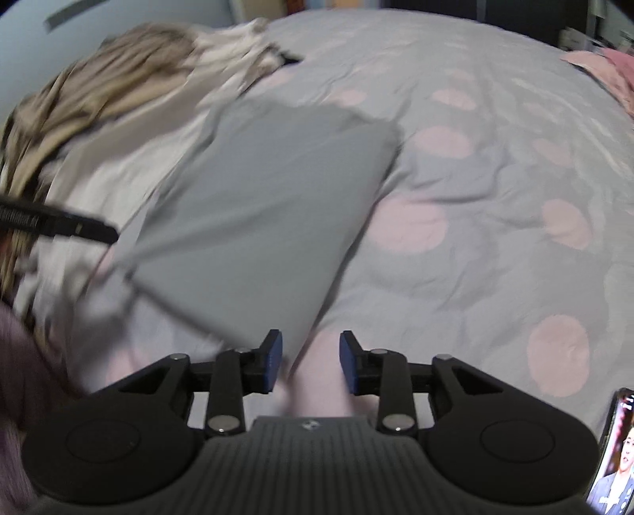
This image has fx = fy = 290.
Question: Distance from camera: which is greater, the spot at pixel (291, 258) or the spot at pixel (330, 48)? Format: JSON
Answer: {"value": "spot at pixel (330, 48)"}

Question: Which is nearest the camera out of the spot at pixel (482, 369) and the spot at pixel (365, 53)? Format: JSON
Answer: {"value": "spot at pixel (482, 369)"}

Question: Estimate the camera's range to the spot at pixel (354, 409). I need it in cm. Format: JSON
Answer: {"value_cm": 17.2}

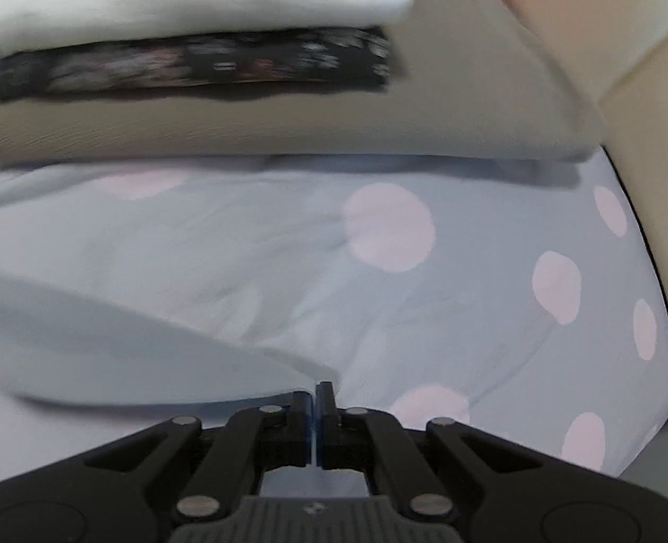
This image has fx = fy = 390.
Question: Distance from camera: which is greater, the spot at pixel (7, 447) or the spot at pixel (603, 68)? Format: JSON
Answer: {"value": "spot at pixel (603, 68)"}

Question: Which is nearest the camera out of the spot at pixel (622, 438) and the spot at pixel (140, 303)? Format: JSON
Answer: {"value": "spot at pixel (140, 303)"}

Question: Estimate the camera's range to the spot at pixel (470, 224). I need it in cm. Format: JSON
Answer: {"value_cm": 31.0}

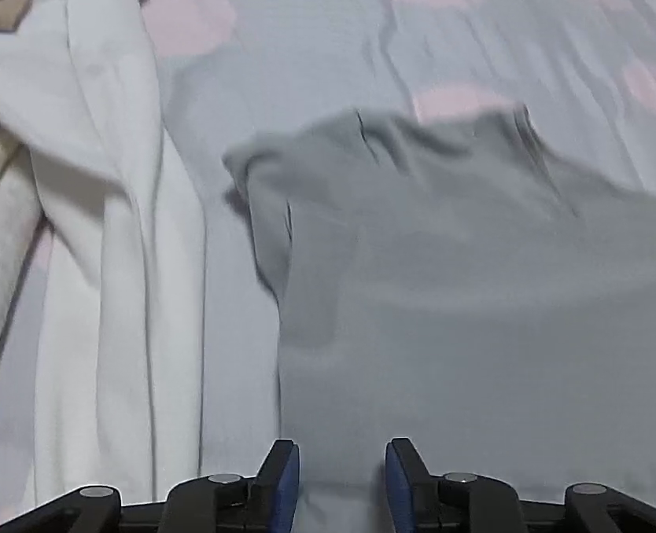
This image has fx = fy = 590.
Question: Distance from camera: which is greater, the spot at pixel (617, 239) or the spot at pixel (60, 358)? Format: JSON
Answer: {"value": "spot at pixel (617, 239)"}

Question: Which is nearest the camera out of the spot at pixel (305, 50) and the spot at pixel (68, 133)? Format: JSON
Answer: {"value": "spot at pixel (68, 133)"}

Question: Estimate the camera's range to the spot at pixel (111, 77). I need it in cm. Format: JSON
Answer: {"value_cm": 24.0}

